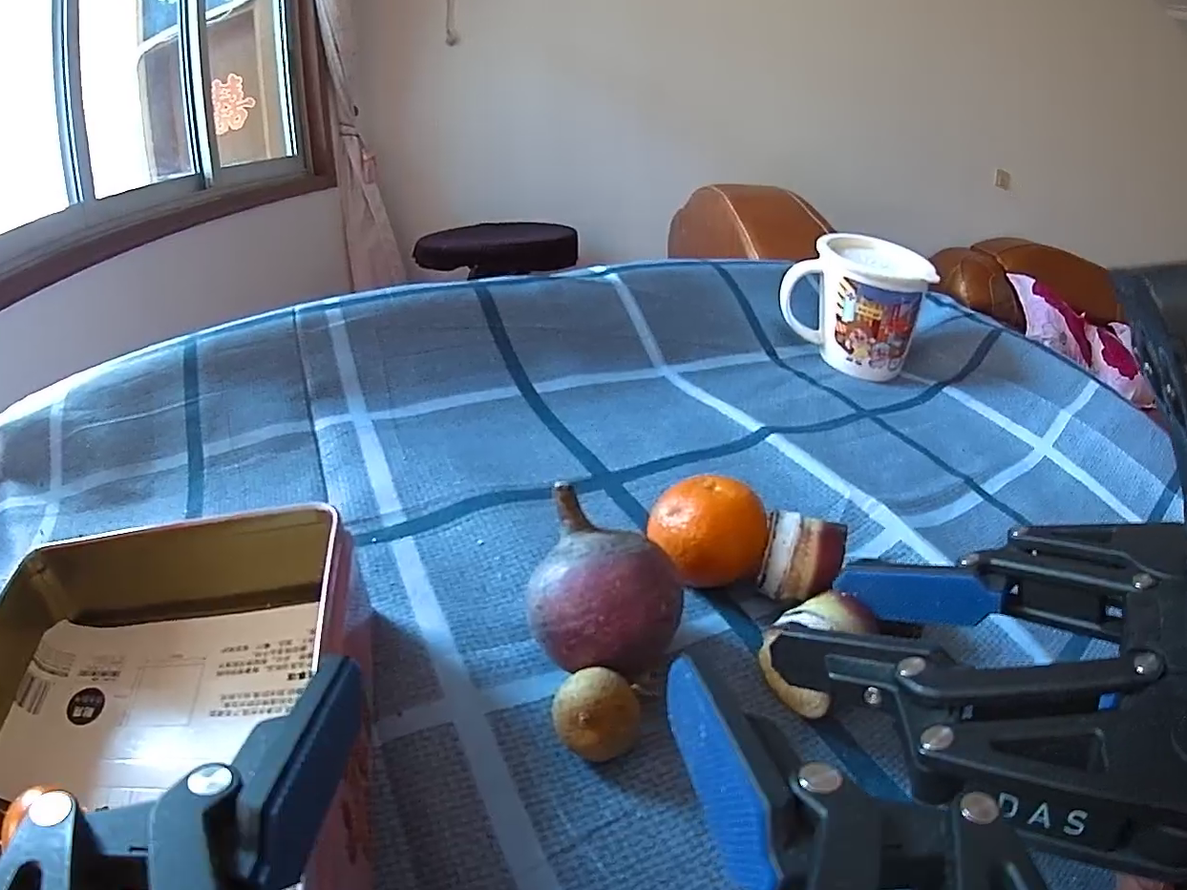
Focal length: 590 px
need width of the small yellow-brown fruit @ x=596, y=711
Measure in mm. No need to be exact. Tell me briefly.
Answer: Looks like 24 millimetres.
